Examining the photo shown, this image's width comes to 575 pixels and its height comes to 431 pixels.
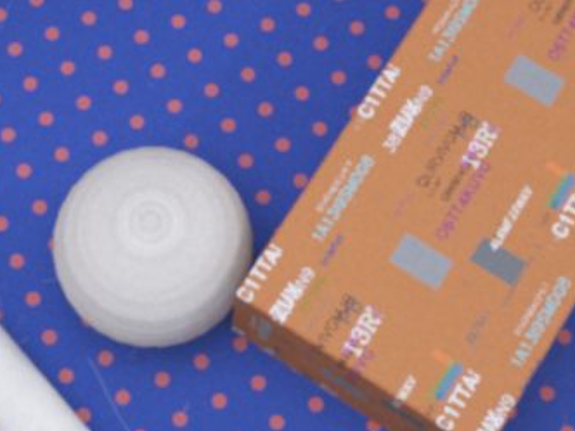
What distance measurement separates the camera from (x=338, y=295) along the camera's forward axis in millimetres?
505

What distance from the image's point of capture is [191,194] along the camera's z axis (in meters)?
0.51

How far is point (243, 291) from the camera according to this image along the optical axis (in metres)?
0.50

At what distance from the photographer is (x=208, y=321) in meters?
0.52
